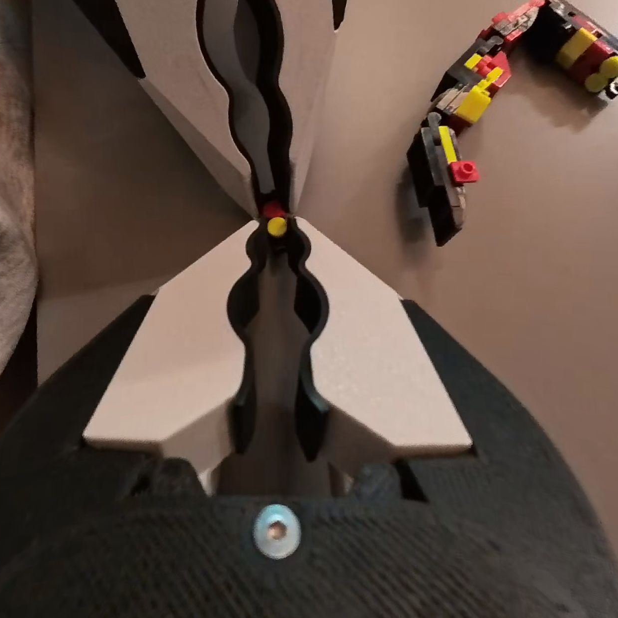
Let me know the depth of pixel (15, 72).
I'd estimate 165 millimeters.

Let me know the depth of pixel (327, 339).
I'd estimate 85 millimeters.

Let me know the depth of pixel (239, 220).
I'd estimate 158 millimeters.

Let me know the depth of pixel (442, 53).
I'd estimate 172 millimeters.

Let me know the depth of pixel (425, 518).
I'd estimate 57 millimeters.

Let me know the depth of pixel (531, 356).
I'd estimate 154 millimeters.

